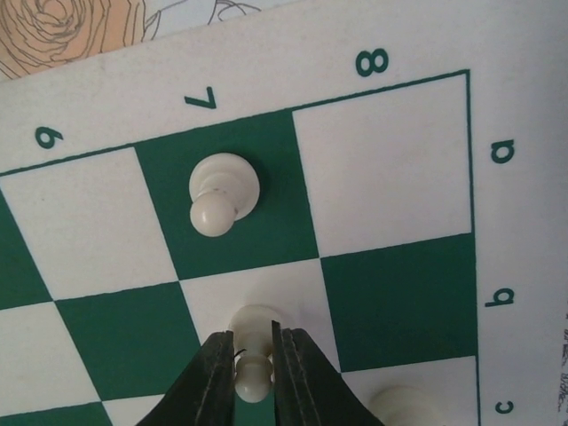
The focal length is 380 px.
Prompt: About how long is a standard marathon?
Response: A standard marathon is about 42.2 kilometres, or 26.2 miles, long.

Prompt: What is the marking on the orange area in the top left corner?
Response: a line drawing of a rose

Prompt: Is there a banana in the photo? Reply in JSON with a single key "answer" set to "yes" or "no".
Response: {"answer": "no"}

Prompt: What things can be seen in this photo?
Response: There is a green and white chessboard with numbers and letters along its edges, some white chess pieces, dark gripper fingers, and part of a flower drawing.

